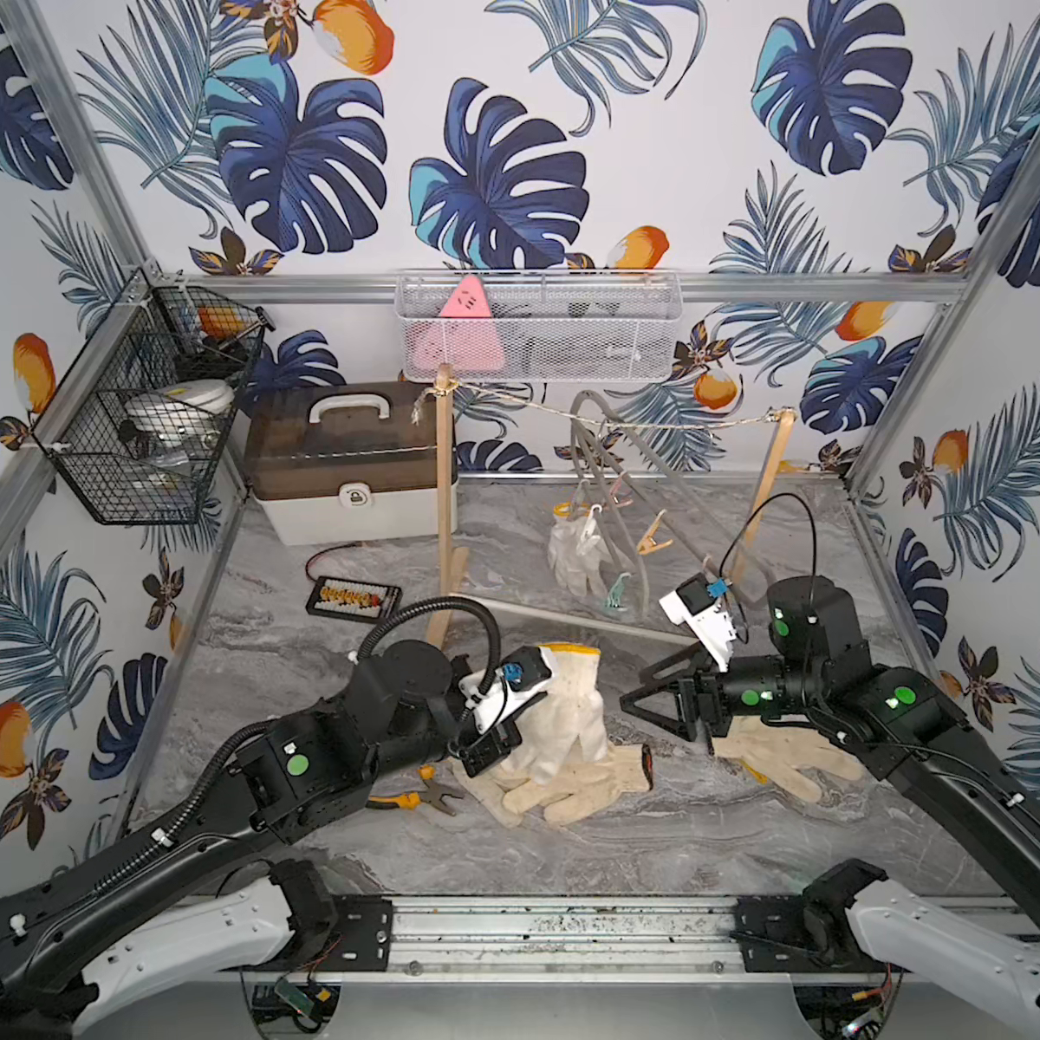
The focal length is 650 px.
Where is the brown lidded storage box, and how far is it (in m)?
(334, 460), 0.973 m
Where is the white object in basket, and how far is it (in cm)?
(182, 412), 81.6 cm
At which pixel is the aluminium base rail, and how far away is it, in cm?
(371, 943), 74.9 cm
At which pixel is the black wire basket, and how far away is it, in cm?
(141, 429), 83.0 cm
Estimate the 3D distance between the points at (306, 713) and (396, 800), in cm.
37.3
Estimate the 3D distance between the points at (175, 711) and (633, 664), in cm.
68.5
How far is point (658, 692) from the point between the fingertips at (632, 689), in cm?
6.6
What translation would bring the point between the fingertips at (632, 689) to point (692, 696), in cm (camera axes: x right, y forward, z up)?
3.9, -9.0, 1.3
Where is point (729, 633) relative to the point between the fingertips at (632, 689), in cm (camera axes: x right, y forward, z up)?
8.4, -5.7, 6.7
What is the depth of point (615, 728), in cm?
92.8
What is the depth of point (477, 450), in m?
1.25
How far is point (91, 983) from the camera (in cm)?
48.2
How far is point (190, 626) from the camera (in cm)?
108.7
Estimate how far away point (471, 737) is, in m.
0.58
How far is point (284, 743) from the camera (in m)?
0.49
